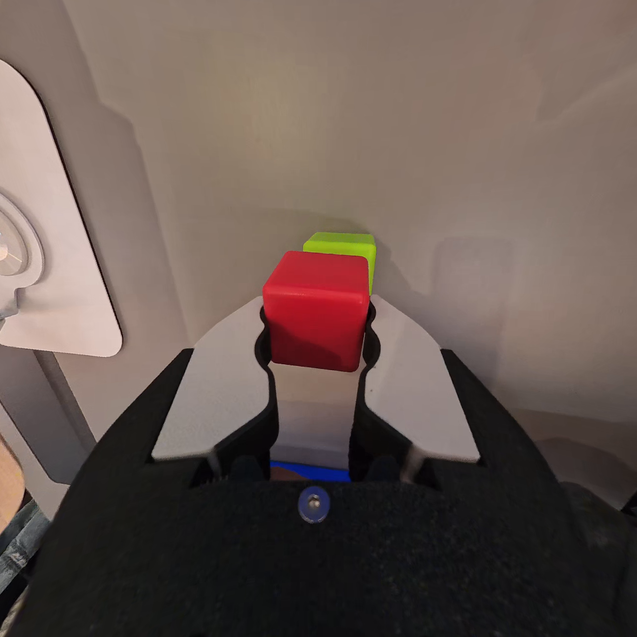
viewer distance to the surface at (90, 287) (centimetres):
23.2
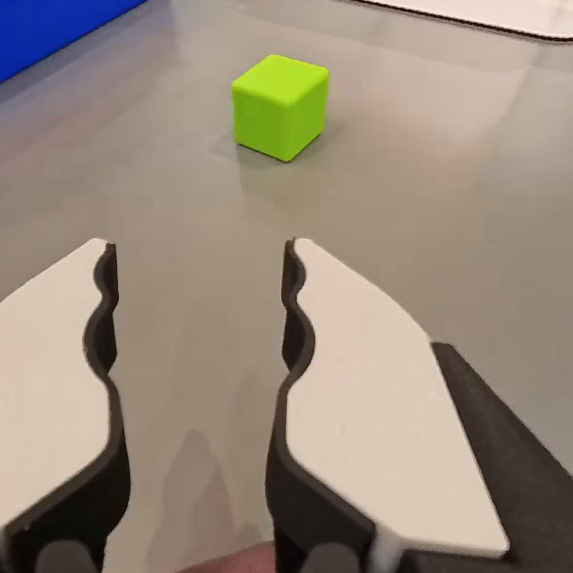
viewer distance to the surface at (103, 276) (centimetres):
10.9
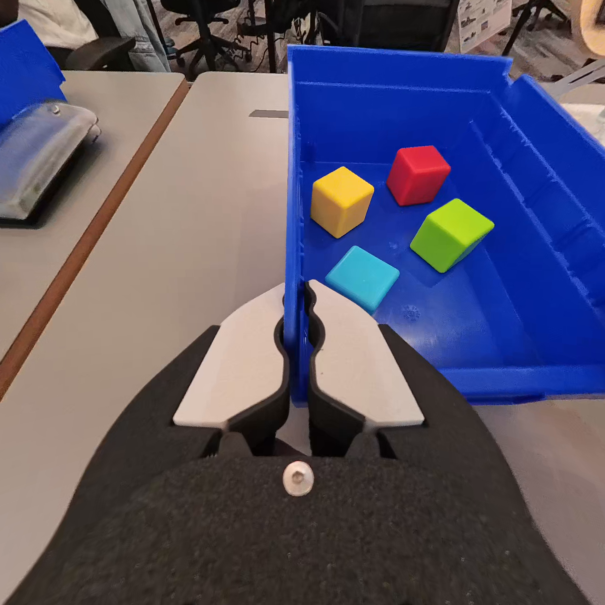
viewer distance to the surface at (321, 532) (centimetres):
4.2
